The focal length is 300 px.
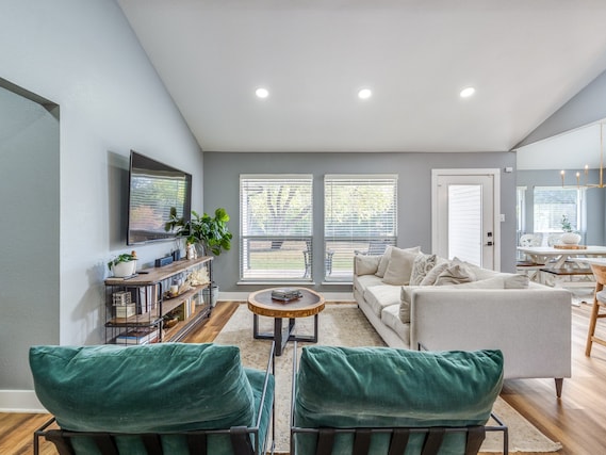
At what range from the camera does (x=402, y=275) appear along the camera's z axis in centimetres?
372

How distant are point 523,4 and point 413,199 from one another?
267 cm

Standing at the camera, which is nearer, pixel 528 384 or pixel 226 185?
pixel 528 384

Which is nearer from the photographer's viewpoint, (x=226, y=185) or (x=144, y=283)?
(x=144, y=283)

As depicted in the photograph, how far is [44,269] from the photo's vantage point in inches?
77.6

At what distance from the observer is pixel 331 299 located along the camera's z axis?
15.8ft

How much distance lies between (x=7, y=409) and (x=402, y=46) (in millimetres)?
4495

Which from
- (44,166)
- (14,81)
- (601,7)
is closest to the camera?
(14,81)

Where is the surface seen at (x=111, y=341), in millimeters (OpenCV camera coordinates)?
(-1644, 975, 2483)

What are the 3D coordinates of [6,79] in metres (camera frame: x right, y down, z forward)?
(-1.70, -0.85, 1.63)

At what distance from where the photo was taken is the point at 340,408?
87 cm

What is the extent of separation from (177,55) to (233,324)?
3104 mm

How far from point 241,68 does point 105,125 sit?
157 centimetres

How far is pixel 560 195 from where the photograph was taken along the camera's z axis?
711cm

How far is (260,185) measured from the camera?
15.9 ft

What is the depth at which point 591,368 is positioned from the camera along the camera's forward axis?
270 cm

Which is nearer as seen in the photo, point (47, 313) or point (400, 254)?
point (47, 313)

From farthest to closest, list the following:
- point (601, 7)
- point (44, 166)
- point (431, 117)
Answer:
point (431, 117) > point (601, 7) > point (44, 166)

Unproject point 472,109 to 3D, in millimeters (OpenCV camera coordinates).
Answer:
(2211, -1550, 4025)

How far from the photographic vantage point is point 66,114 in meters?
2.04

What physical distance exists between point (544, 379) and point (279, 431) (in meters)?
2.21

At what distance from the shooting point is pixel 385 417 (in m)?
0.89

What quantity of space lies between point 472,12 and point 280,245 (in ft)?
11.9
